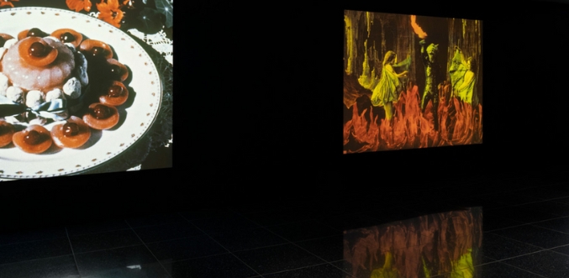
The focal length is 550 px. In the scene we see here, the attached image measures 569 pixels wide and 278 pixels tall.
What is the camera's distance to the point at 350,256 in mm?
3838

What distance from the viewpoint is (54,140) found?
15.3 feet

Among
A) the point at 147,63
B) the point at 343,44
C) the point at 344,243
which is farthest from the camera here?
the point at 343,44

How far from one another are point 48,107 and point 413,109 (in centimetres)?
420

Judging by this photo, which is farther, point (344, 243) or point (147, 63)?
point (147, 63)

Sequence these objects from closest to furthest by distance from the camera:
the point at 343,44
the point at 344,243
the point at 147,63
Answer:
the point at 344,243 < the point at 147,63 < the point at 343,44

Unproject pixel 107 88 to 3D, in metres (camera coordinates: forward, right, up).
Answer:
(4.85, -1.59, 0.45)

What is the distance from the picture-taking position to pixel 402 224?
4.77 metres

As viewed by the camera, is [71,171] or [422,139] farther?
[422,139]

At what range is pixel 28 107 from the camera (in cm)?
451

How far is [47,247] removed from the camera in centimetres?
410

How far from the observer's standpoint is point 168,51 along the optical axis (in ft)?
16.9

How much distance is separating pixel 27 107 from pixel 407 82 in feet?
14.0

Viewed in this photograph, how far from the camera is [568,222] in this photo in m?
4.74

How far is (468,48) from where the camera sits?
7165 mm

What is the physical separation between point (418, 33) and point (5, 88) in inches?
183

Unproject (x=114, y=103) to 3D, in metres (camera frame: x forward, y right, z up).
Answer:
(4.90, -1.53, 0.32)

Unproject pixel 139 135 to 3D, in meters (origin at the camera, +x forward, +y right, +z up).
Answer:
(5.06, -1.35, 0.03)

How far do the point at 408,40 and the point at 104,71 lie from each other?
3.66 m

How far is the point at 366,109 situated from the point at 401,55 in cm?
83

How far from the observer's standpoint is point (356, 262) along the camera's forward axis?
146 inches

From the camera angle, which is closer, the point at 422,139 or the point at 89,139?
the point at 89,139

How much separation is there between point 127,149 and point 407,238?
2.60 metres
